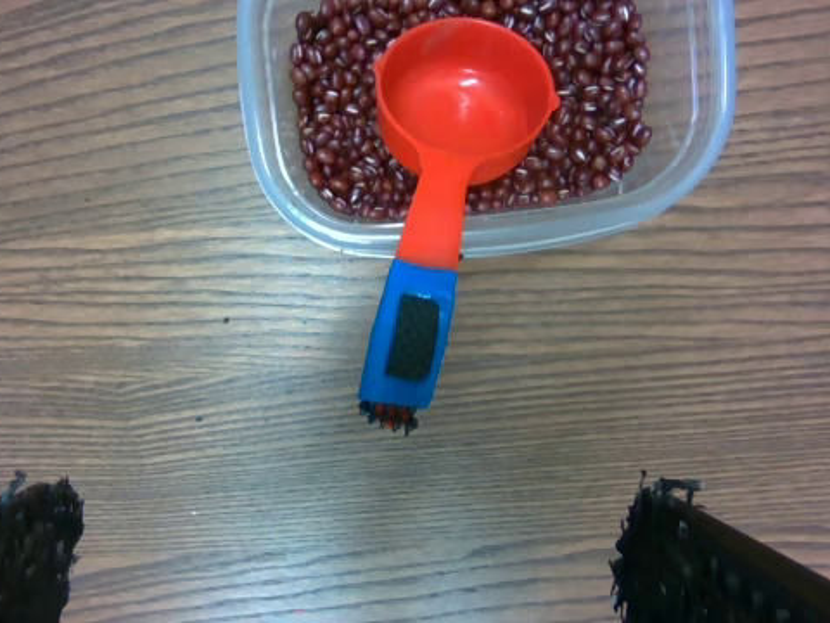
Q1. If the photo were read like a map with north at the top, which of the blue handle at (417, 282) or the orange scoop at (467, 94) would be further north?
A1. the orange scoop

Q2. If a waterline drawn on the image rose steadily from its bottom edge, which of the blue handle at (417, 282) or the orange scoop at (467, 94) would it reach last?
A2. the orange scoop

